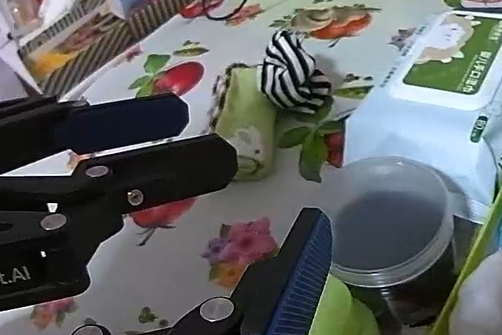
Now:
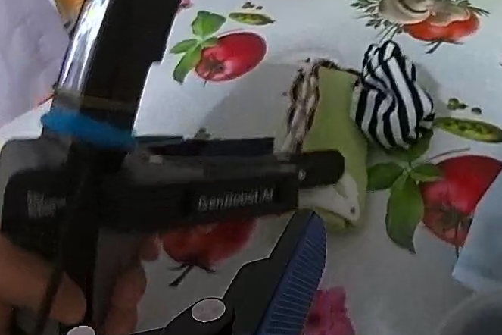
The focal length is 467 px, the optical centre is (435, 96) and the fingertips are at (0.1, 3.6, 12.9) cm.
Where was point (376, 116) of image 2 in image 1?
[274, 80]
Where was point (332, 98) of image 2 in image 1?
[250, 84]
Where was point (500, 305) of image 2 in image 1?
[373, 190]
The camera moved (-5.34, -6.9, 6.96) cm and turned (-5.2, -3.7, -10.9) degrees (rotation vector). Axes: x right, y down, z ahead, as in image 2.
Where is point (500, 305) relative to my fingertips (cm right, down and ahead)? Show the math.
Match in image 1: (373, 190)
Lens distortion: too large to triangulate
Estimated depth: about 16.6 cm
Right of the camera: about 2.5 cm
Down from the camera: about 8.1 cm
Offset = (right, down, depth) - fingertips = (2.5, 8.1, 16.6) - (0.1, 3.6, 12.9) = (2.4, 4.5, 3.7) cm
Would the fingertips close on that exact spot? no
